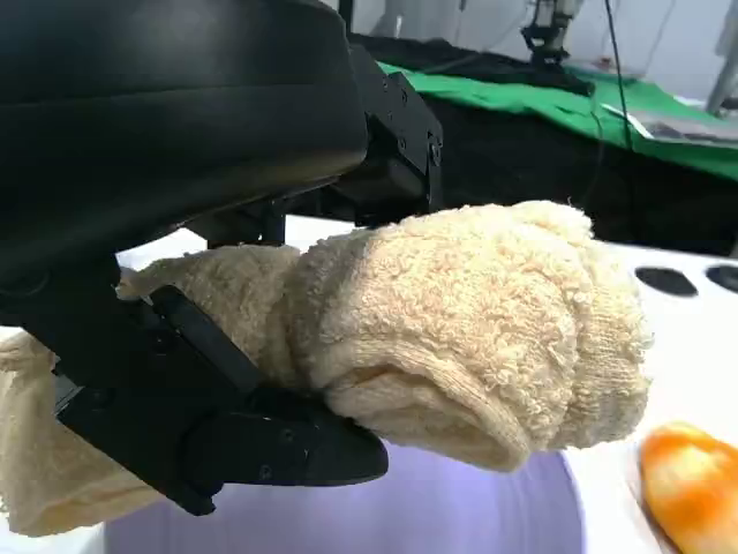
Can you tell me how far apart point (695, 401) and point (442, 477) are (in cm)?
19.2

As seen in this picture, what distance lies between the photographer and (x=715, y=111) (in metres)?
1.047

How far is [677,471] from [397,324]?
0.670ft

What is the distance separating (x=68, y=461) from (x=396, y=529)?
0.144 meters

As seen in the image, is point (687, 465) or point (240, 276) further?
point (687, 465)

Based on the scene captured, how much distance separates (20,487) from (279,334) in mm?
62

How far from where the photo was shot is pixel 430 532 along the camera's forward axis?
0.196m

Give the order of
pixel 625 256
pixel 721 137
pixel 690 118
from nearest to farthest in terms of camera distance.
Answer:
pixel 625 256, pixel 721 137, pixel 690 118

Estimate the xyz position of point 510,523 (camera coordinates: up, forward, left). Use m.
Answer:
(-0.109, 0.201, -0.060)

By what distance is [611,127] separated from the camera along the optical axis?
686mm

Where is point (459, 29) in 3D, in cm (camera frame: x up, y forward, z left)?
(80.0, 144.1, -26.9)

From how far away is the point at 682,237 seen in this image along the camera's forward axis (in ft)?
2.370

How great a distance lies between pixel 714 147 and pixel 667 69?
3.388ft

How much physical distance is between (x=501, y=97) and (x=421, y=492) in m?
0.658

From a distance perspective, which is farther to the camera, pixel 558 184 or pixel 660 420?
pixel 558 184

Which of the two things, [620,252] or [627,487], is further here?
[620,252]

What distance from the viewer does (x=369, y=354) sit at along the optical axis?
0.291ft

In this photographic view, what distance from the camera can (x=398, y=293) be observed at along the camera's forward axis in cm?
9.1

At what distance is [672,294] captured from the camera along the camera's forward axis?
414 mm

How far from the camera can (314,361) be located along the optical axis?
9.4 cm

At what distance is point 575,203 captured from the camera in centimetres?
73.1

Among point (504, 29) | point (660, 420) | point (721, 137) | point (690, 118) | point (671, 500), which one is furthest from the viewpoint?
point (504, 29)

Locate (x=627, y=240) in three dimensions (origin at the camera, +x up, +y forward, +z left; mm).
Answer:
(63, 742, -415)
